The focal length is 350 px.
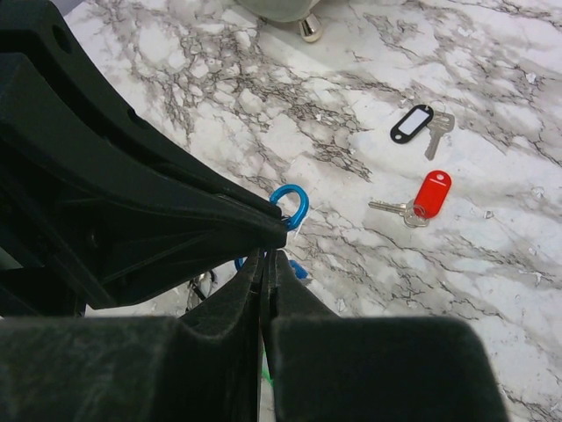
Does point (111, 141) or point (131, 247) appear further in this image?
point (131, 247)

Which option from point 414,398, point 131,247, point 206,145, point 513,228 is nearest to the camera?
point 414,398

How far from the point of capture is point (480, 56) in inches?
13.71

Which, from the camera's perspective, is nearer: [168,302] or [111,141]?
[111,141]

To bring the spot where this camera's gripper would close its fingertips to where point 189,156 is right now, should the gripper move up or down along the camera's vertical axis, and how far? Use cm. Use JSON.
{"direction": "up", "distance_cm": 4.0}

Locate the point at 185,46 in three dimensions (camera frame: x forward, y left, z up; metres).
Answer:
(0.451, 0.127, 0.219)

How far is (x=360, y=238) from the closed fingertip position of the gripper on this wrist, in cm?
17.2

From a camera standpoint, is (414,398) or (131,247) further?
(131,247)

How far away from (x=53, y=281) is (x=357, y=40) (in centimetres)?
38.6

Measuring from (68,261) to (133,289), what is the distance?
0.125 ft

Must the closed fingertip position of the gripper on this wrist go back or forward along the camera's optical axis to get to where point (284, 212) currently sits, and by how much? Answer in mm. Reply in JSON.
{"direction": "forward", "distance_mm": 181}

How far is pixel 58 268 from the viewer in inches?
4.45

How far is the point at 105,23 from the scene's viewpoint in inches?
20.08

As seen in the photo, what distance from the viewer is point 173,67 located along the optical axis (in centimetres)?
44.1

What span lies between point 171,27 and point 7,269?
0.46 metres

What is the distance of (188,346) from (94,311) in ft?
1.16

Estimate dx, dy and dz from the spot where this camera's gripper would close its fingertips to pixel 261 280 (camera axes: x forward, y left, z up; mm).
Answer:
(-44, 0, -2)

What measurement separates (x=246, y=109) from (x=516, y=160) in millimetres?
270

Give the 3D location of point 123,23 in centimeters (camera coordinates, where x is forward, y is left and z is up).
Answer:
(50.0, 23.3, 27.7)

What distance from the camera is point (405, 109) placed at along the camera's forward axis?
344 millimetres

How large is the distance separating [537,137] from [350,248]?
0.19 meters

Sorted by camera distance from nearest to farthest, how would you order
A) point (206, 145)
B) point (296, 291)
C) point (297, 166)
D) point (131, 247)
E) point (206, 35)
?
point (296, 291), point (131, 247), point (297, 166), point (206, 145), point (206, 35)

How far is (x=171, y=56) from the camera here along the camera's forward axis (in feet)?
1.47

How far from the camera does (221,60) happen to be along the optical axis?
1.397ft

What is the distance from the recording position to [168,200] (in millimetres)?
115

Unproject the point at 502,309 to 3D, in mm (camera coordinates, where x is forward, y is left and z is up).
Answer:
(260, -167, -73)

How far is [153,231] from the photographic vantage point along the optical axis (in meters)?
0.13
